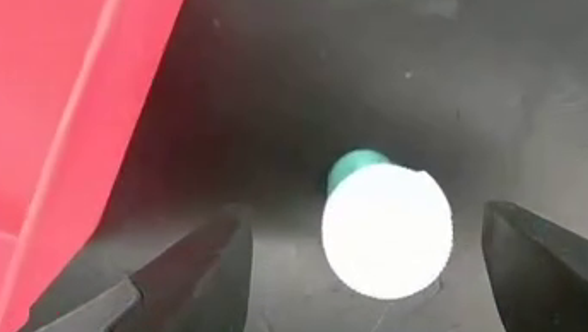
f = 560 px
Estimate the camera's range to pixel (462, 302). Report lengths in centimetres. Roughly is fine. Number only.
18
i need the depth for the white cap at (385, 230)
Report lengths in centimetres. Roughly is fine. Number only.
11
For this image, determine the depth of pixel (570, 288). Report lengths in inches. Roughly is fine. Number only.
3
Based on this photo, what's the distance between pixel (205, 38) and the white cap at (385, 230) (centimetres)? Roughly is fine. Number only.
9
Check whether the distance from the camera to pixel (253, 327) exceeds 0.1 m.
Yep.
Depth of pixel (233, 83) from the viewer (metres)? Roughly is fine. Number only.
0.18
